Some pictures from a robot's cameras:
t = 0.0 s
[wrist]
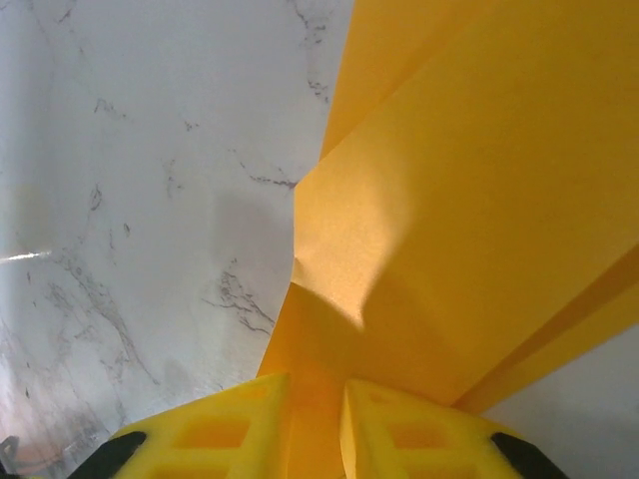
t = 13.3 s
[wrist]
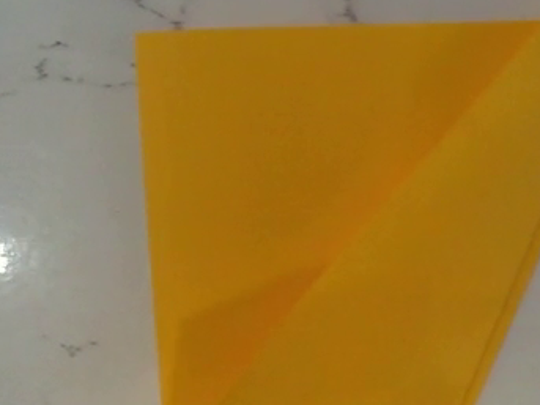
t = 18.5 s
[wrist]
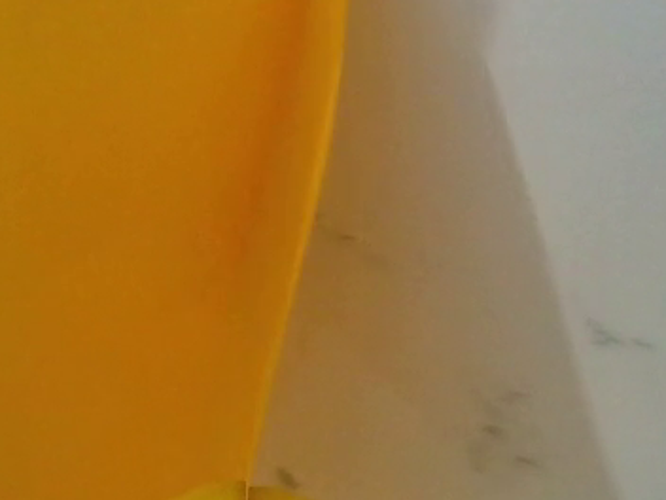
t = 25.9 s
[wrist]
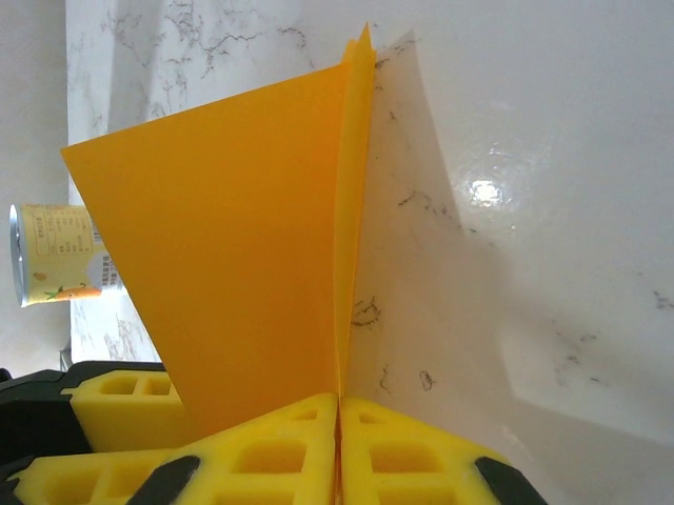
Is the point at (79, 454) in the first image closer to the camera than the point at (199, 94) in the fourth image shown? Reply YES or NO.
NO.

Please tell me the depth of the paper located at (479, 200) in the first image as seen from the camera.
Approx. 6.6cm.

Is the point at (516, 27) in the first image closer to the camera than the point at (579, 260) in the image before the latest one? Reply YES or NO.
YES.

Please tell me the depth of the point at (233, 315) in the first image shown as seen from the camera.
Approx. 11.6cm.

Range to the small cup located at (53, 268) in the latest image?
Approx. 28.4cm.

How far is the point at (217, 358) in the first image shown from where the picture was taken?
Approx. 12.4cm.

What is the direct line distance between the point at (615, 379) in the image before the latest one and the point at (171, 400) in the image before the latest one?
Approx. 6.8cm.

